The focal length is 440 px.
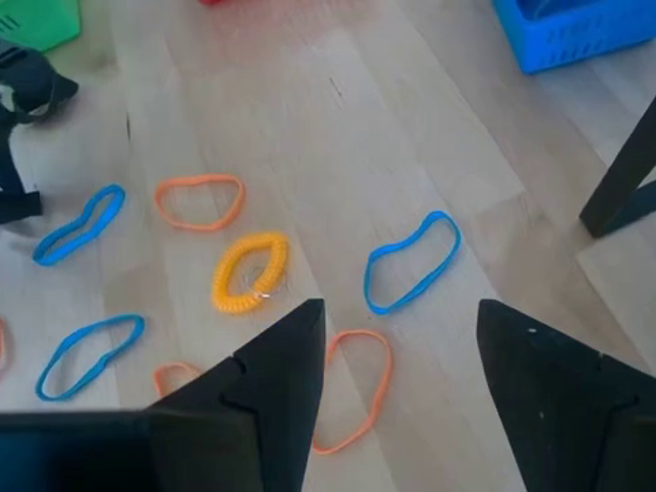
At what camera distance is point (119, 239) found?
13.11 inches

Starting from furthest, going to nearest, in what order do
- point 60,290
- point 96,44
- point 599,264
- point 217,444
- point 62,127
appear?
point 96,44, point 62,127, point 60,290, point 599,264, point 217,444

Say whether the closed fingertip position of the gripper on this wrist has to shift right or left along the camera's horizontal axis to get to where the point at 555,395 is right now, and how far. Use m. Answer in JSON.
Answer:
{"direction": "right", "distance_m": 0.017}

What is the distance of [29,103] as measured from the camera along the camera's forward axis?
36.1 centimetres

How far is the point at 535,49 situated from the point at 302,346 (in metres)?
0.259

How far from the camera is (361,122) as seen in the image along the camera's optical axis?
0.311 metres

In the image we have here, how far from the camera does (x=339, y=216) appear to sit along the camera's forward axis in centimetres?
28.8

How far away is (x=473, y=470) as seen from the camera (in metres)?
0.215

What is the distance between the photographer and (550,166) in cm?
25.9

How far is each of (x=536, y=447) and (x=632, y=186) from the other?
15.3cm

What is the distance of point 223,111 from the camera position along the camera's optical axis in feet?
1.151

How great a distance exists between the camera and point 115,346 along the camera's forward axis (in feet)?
0.988

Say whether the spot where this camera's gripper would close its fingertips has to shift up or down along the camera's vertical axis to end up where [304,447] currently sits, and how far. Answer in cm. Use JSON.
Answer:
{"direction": "down", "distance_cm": 2.1}

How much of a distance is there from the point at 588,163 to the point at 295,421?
25.2 cm

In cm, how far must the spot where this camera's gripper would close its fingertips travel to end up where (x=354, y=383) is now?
15.2

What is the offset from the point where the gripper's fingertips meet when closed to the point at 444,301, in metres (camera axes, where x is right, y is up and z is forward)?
(0.047, -0.014, 0.141)

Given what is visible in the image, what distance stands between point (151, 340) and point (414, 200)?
19.2 cm

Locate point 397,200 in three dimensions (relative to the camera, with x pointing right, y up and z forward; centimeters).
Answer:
(4.5, 2.9, 28.1)

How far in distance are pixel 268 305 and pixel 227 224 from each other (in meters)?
0.068

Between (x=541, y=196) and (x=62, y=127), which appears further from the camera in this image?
(x=62, y=127)

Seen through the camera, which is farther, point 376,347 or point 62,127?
point 62,127

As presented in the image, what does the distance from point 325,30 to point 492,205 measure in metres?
0.201

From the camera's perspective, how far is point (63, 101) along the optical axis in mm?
408

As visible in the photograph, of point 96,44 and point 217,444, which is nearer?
point 217,444

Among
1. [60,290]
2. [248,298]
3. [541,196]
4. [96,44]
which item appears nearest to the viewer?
[541,196]

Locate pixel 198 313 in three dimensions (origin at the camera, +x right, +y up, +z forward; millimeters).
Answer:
(-82, -43, 292)

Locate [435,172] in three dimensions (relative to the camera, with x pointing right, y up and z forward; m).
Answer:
(0.069, 0.047, 0.280)
